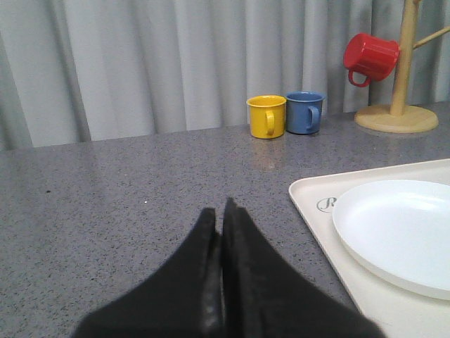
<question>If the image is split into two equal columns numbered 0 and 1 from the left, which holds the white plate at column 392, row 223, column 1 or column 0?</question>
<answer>Column 1</answer>
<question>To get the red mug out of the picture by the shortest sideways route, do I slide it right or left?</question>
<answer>Right</answer>
